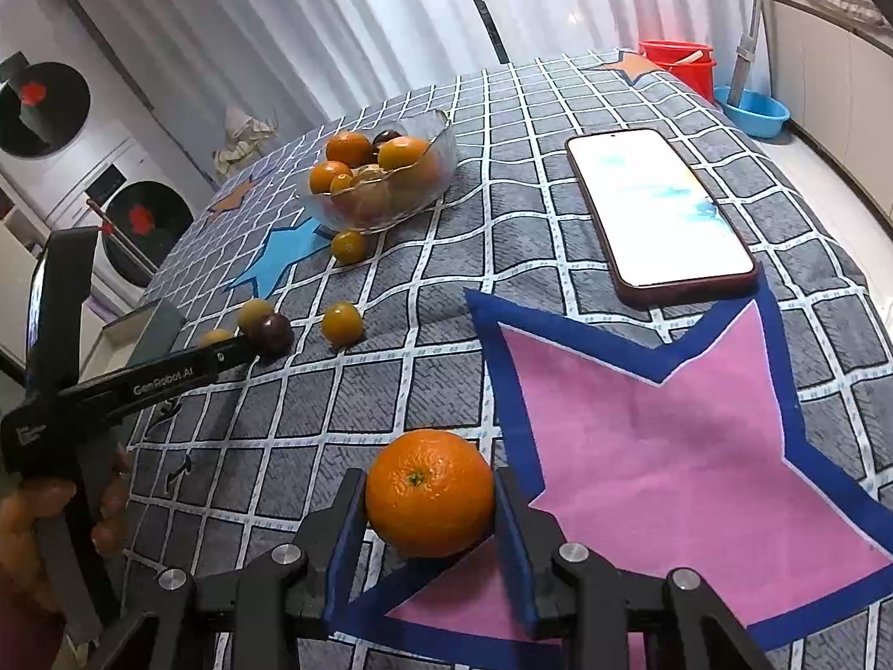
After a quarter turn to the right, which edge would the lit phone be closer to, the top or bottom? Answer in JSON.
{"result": "bottom"}
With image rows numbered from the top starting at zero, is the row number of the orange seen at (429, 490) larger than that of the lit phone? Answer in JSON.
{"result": "yes"}
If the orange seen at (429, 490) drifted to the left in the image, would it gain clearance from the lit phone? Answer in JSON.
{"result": "yes"}
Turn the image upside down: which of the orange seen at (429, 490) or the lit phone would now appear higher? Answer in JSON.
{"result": "the orange"}
